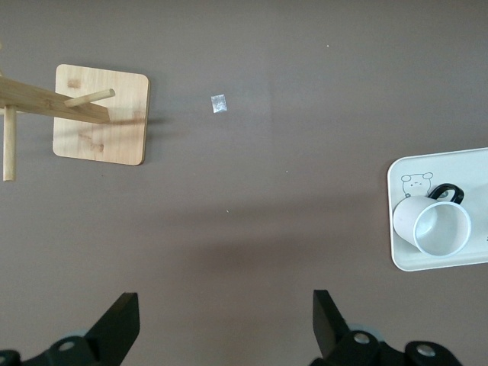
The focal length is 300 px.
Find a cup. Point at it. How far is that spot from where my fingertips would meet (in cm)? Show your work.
Where the fingertips would meet: at (227, 298), depth: about 16.4 cm
Cup: at (436, 226), depth: about 53.9 cm
Ahead = object depth - fingertip depth = 53.9 - 16.4 = 37.5 cm
Right of the fingertips: about 36.0 cm
Down from the fingertips: about 1.2 cm
Distance = sqrt(ahead^2 + right^2 + down^2) = sqrt(37.5^2 + 36.0^2 + 1.2^2) = 52.0 cm
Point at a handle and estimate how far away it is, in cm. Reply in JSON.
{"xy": [439, 190], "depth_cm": 53.0}
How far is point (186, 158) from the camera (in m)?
0.539
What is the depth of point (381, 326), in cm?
58.3
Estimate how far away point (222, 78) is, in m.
0.521
